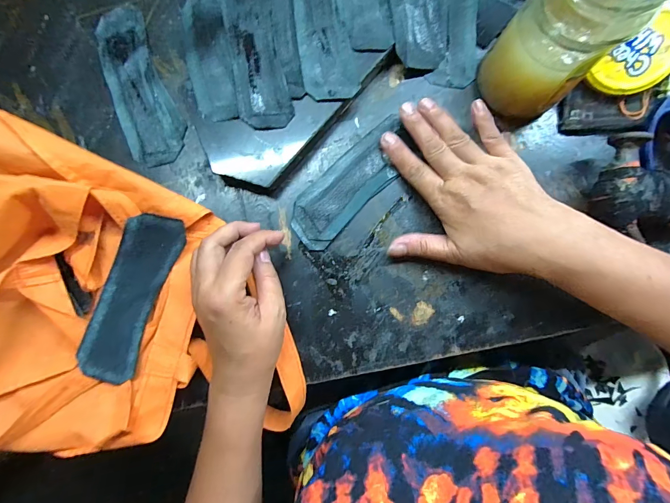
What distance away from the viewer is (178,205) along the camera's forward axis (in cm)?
30.3

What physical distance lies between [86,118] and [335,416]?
0.40 m

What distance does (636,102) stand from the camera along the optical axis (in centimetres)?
32.0

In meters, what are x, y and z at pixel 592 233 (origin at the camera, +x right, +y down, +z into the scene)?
(0.182, -0.012, 0.255)

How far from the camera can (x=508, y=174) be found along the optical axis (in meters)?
0.29

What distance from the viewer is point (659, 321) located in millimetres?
248

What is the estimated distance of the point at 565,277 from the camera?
0.26m

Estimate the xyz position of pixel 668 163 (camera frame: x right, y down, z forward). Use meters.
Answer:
(0.305, -0.080, 0.334)

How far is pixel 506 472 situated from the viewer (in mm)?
195

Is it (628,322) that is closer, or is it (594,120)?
(628,322)

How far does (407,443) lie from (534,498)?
87mm

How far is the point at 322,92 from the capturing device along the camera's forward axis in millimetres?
316

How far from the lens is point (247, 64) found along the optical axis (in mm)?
317

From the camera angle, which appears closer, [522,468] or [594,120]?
[522,468]

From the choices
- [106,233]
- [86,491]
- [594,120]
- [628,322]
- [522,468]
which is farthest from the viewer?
[86,491]

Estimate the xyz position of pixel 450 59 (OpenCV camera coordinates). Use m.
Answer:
(0.110, -0.185, 0.341)

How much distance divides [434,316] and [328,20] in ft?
0.95

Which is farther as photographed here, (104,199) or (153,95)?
(153,95)

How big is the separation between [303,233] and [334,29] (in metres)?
0.19

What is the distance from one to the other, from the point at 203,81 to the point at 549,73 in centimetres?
29.4

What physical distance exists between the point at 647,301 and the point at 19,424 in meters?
0.47

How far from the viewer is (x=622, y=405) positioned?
0.52 m

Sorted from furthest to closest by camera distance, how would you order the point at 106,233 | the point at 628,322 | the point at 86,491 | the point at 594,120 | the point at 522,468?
1. the point at 86,491
2. the point at 594,120
3. the point at 106,233
4. the point at 628,322
5. the point at 522,468
